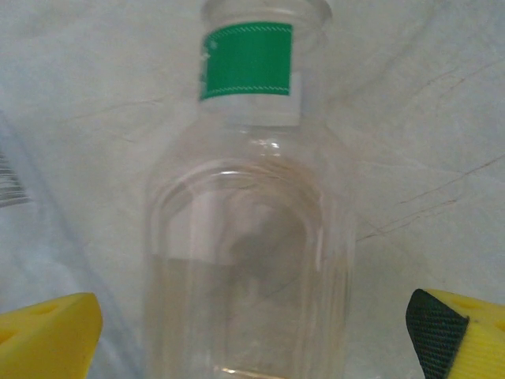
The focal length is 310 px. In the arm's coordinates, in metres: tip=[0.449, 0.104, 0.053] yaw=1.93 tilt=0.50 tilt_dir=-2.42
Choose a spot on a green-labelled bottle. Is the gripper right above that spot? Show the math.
Green-labelled bottle: at (245, 238)
Going straight down, the gripper lands at: (270, 275)
Error right in the picture ≈ -0.010 m
Error up in the picture ≈ 0.016 m
Picture right, in the arm's axes = (cos(yaw), sin(yaw)) = (cos(1.93), sin(1.93)) = (-0.352, 0.936)
Picture up, in the arm's axes = (-sin(yaw), cos(yaw)) = (-0.936, -0.352)
Move = error right * picture right + error up * picture up = -0.010 * (-0.352, 0.936) + 0.016 * (-0.936, -0.352) = (-0.011, -0.015) m
Target = tip + move = (0.449, 0.104) + (-0.011, -0.015) = (0.438, 0.089) m
Distance to move = sqrt((-0.011)^2 + (-0.015)^2) = 0.019 m
Lined up (within 0.02 m)? 0.019 < 0.02, so yes
